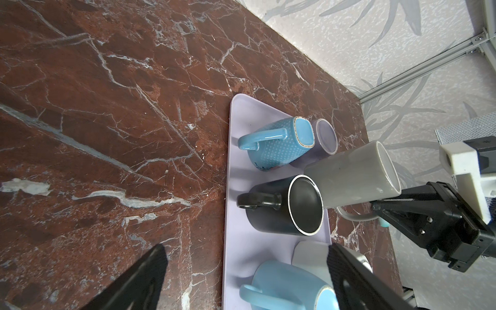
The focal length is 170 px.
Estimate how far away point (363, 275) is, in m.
0.069
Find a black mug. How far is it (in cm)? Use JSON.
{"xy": [281, 203], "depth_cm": 23.4}
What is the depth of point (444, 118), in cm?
61.6
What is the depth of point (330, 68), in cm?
69.6
